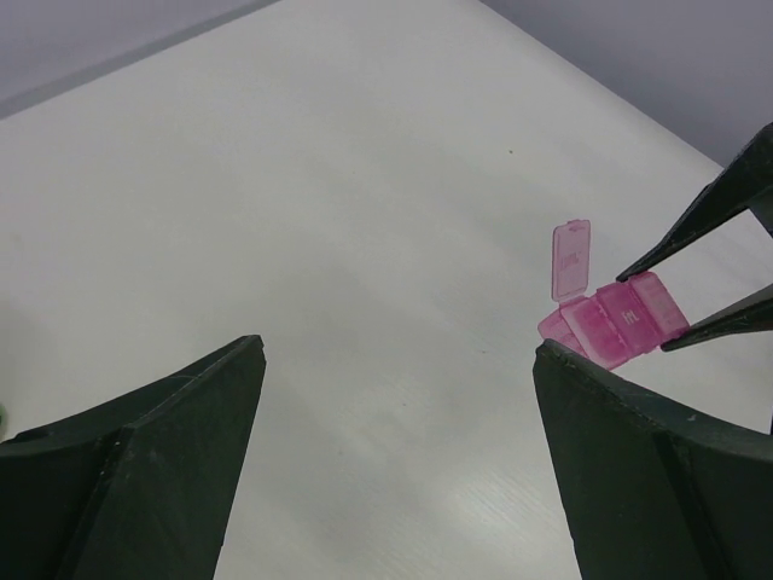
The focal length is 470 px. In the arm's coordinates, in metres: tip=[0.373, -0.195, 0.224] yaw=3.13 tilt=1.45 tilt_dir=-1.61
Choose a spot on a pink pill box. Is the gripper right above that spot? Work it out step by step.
Pink pill box: pixel (616, 325)
Spot straight below the gripper: (324, 481)
Offset right in the picture ≈ 0.129 m
Offset up in the picture ≈ 0.053 m
Picture right, in the arm's axes = (cos(yaw), sin(yaw)) = (cos(3.13), sin(3.13)) = (-1.000, 0.012)
Picture up, in the arm's axes = (-sin(yaw), cos(yaw)) = (-0.012, -1.000)
Move = offset right × picture right + offset up × picture up = 0.129 × (-1.000, 0.012) + 0.053 × (-0.012, -1.000) = (-0.130, -0.051) m
Goal = tip + move = (0.373, -0.195) + (-0.130, -0.051) = (0.243, -0.246) m
Distance to move = √((-0.130)² + (-0.051)²) = 0.140 m
Lined up (within 0.02 m)? 0.140 ≥ 0.02, so no
